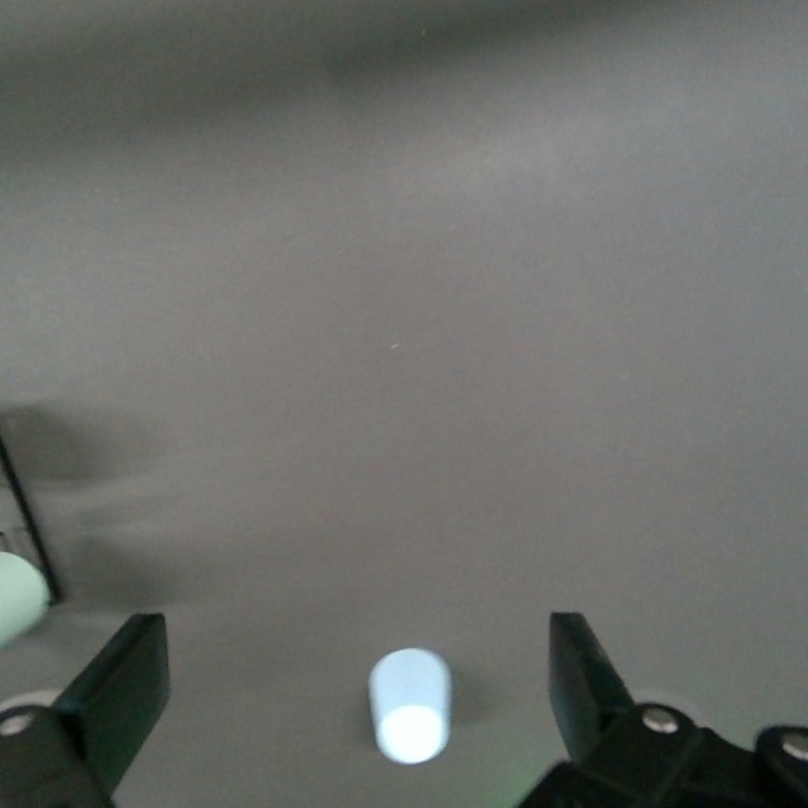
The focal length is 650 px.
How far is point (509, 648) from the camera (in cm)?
64.4
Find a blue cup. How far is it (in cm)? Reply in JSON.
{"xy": [411, 707], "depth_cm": 55.5}
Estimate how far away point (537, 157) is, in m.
0.571
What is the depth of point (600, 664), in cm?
12.4
